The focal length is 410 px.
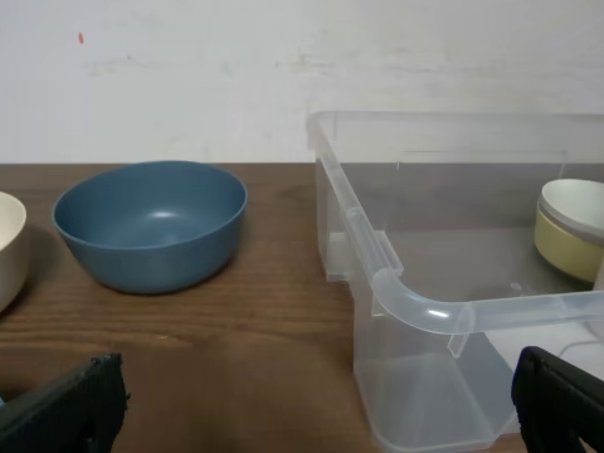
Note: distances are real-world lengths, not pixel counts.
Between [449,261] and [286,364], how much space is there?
0.208 metres

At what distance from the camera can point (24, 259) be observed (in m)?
0.338

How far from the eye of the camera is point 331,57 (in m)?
0.548

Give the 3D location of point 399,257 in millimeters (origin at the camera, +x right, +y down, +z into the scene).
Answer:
(100, 32, 418)

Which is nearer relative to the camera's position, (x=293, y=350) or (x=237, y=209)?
(x=293, y=350)

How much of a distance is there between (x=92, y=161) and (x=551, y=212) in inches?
23.06

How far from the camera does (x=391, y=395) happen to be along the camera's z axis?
8.56 inches

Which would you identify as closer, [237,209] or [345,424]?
[345,424]

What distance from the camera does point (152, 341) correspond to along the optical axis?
0.319 metres

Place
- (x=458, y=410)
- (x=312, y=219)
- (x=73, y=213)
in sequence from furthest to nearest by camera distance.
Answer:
1. (x=312, y=219)
2. (x=73, y=213)
3. (x=458, y=410)

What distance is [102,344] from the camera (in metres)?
0.315

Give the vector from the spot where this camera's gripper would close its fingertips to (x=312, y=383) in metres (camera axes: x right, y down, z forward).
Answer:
(0.007, 0.078, 0.195)

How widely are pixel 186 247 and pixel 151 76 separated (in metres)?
0.318

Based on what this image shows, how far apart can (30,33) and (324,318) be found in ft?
1.633

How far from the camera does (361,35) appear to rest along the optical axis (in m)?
0.537

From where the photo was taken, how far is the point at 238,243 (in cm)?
43.6

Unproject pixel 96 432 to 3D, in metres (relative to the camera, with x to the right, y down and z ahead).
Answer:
(-0.042, 0.042, 0.084)

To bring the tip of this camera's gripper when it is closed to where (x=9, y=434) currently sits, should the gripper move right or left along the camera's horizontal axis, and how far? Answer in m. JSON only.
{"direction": "left", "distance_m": 0.045}

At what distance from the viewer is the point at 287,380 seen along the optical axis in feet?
0.958

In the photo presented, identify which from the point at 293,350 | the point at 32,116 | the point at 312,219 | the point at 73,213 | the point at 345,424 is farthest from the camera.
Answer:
the point at 32,116

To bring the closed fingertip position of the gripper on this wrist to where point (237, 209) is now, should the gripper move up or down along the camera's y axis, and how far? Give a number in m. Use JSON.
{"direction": "up", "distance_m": 0.051}

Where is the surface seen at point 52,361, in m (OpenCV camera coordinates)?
(-0.182, 0.099, 0.299)

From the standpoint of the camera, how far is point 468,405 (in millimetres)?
218

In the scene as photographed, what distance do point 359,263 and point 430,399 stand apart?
0.083 m

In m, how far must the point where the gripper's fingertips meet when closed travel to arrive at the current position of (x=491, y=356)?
0.134

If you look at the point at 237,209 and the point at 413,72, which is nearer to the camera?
the point at 237,209

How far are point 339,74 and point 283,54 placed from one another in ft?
0.263
